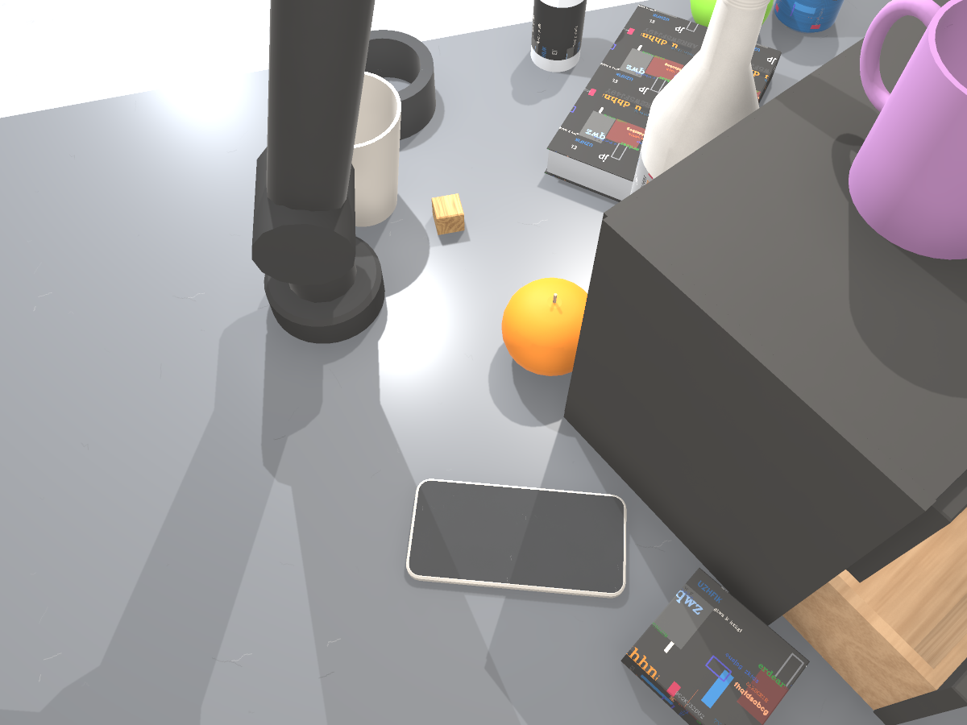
[request] What's the z-distance of the box @ x=715, y=658 from the camera? In inches, please. Tell me briefly.
[reply] About 21.9 in.
[request] Estimate how far the surface at x=676, y=139 lies from the surface at x=590, y=658 in the physical scene. In inches, please. Tell me briefly.
[reply] About 14.0 in, straight-line.
[request] Tell me which of the cube @ x=448, y=213 and the surface at x=577, y=573 sits nearer to the lens. Answer in a sentence.
[reply] That's the surface at x=577, y=573.
